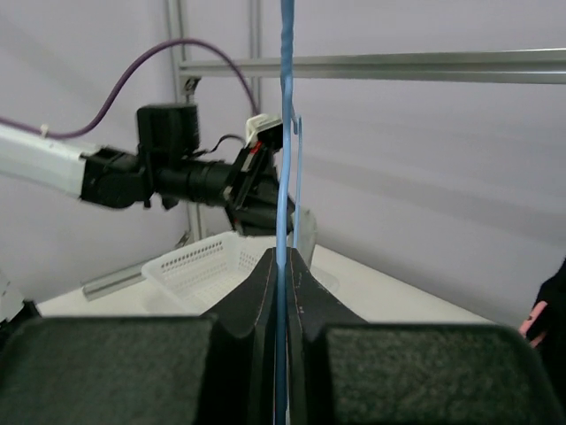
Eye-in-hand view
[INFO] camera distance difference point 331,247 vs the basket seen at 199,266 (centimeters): 23.7
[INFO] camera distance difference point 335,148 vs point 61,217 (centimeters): 15.4
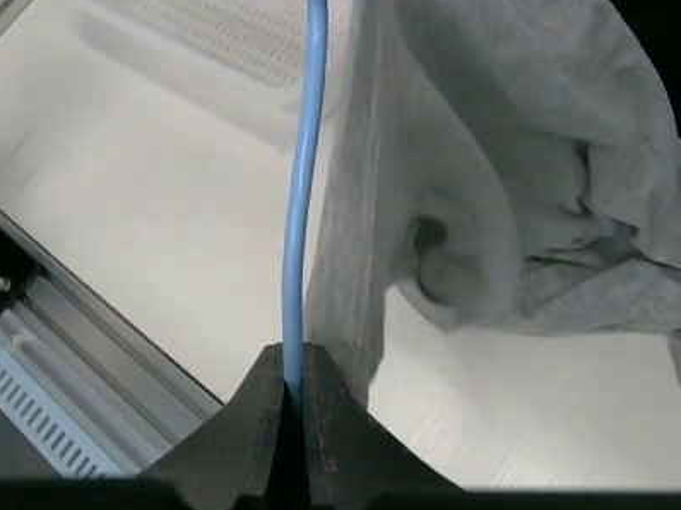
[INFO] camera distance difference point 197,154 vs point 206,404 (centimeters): 9.3
